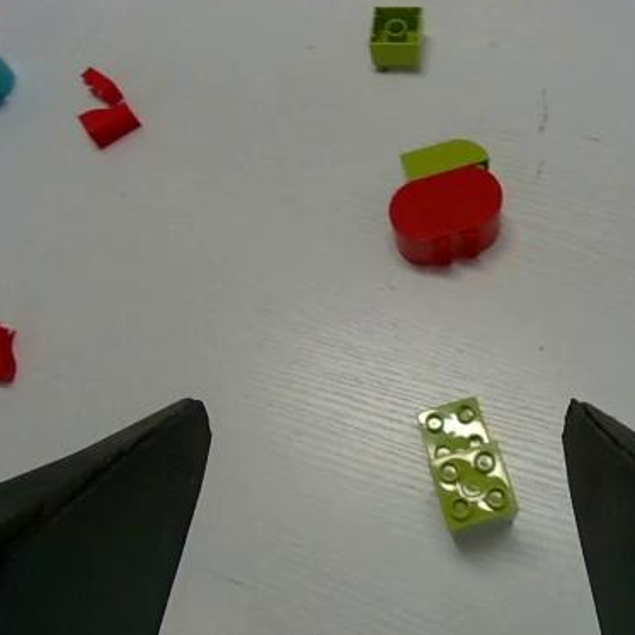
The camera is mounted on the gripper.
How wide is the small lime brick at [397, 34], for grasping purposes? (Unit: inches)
1.4 inches
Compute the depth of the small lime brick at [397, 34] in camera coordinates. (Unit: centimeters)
42.1 centimeters
